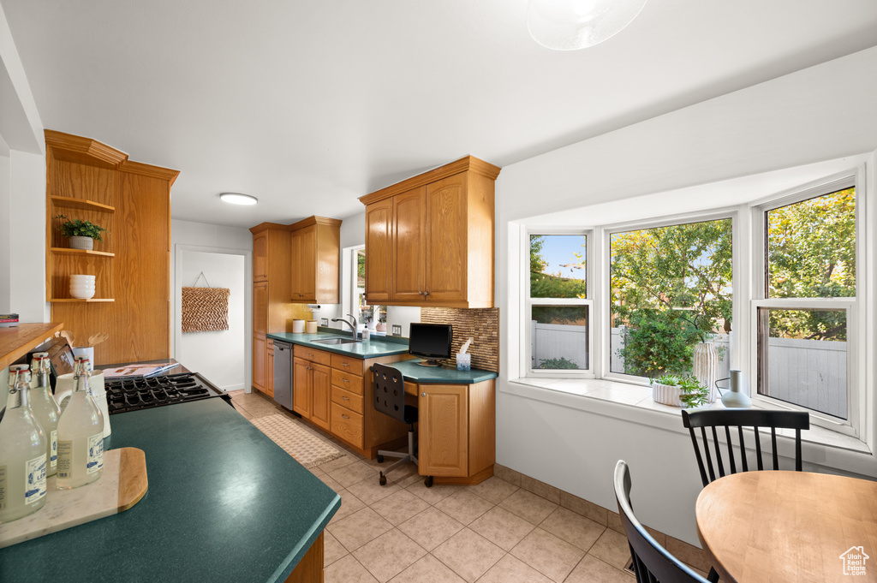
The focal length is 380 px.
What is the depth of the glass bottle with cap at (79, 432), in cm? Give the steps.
Edges: (83, 359), (78, 487)
True span ≈ 32.0 cm
Apparent span = sqrt((83 - 78)^2 + (487 - 359)^2) = 128 px
Depth = focal length * true span / apparent span = 380 * 32.0 / 128 = 95.0 cm
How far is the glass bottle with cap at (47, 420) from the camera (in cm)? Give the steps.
Edges: (33, 355), (56, 469)
True span ≈ 29.0 cm
Apparent span = sqrt((56 - 33)^2 + (469 - 355)^2) = 116 px
Depth = focal length * true span / apparent span = 380 * 29.0 / 116 = 95.0 cm
